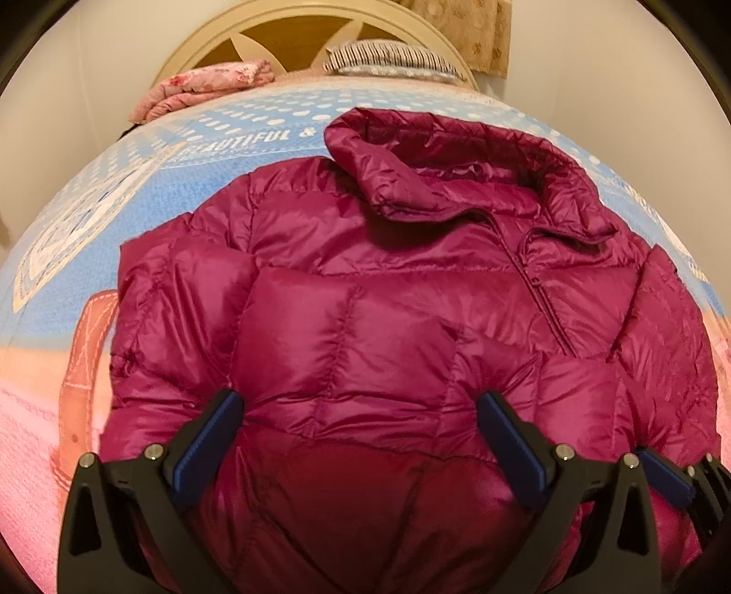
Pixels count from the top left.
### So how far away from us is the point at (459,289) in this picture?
12.6 centimeters

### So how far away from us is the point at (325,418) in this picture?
9.7 centimeters

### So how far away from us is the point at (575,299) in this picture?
13.1 centimeters

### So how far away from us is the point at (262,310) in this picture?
11.0 centimeters

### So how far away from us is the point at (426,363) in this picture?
10.5 centimeters

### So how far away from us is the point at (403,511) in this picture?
7.6 centimeters

